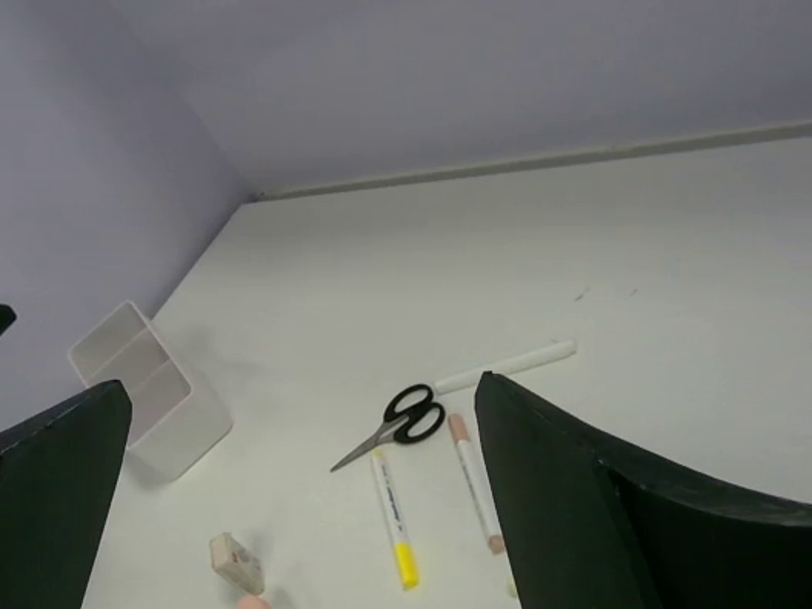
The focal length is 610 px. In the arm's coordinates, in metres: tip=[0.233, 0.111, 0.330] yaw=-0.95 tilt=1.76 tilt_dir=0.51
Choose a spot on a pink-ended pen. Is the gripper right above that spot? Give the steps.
Pink-ended pen: pixel (471, 463)
Where the gripper would land: below the picture
Offset right in the picture ~ -0.035 m
Offset up in the picture ~ 0.191 m
Picture right, in the arm's axes = (cos(yaw), sin(yaw)) = (cos(-0.95), sin(-0.95)) = (0.582, -0.813)
Picture up, in the arm's axes = (-sin(yaw), cos(yaw)) = (0.813, 0.582)
Move = offset right * picture right + offset up * picture up = -0.035 * (0.582, -0.813) + 0.191 * (0.813, 0.582) = (0.135, 0.140) m
Goal = tip + move = (0.233, 0.111) + (0.135, 0.140) = (0.368, 0.251) m
Length of the move = sqrt(0.135**2 + 0.140**2) = 0.194 m
Lined up (within 0.02 m)? 0.194 >= 0.02, so no
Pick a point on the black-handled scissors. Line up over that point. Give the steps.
Black-handled scissors: pixel (403, 420)
Where the gripper would land: below the picture
Offset right in the picture ~ -0.086 m
Offset up in the picture ~ 0.260 m
Picture right, in the arm's axes = (cos(yaw), sin(yaw)) = (cos(-0.95), sin(-0.95)) = (0.582, -0.813)
Picture up, in the arm's axes = (-sin(yaw), cos(yaw)) = (0.813, 0.582)
Move = offset right * picture right + offset up * picture up = -0.086 * (0.582, -0.813) + 0.260 * (0.813, 0.582) = (0.161, 0.221) m
Goal = tip + move = (0.233, 0.111) + (0.161, 0.221) = (0.394, 0.332) m
Length of the move = sqrt(0.161**2 + 0.221**2) = 0.273 m
Lined up already (within 0.02 m)? 0.273 >= 0.02, so no
